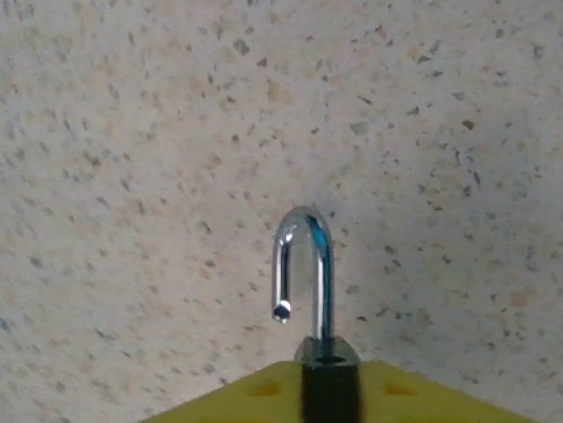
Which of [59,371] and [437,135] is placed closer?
[437,135]

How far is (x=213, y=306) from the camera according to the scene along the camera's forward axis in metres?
0.153

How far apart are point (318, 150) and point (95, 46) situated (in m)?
0.077

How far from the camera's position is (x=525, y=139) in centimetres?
11.9

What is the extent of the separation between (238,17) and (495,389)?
12.0 cm

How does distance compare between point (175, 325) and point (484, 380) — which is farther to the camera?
point (175, 325)

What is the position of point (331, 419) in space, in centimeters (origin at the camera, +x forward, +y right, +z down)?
(8.6, 0.8, 3.5)

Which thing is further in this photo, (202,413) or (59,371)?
(59,371)

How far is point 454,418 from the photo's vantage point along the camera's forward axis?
0.070 meters

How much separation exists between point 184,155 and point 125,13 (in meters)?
0.046

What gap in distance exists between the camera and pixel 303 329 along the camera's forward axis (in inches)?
5.68

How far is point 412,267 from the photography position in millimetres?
132

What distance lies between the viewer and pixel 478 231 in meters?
0.125

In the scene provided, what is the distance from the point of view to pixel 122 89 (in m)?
0.157

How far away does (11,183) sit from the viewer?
175 mm

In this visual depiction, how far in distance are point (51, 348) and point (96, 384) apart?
20 millimetres

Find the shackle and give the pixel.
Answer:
(303, 272)

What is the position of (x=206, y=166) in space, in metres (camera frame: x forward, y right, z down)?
(0.150, -0.021, -0.013)
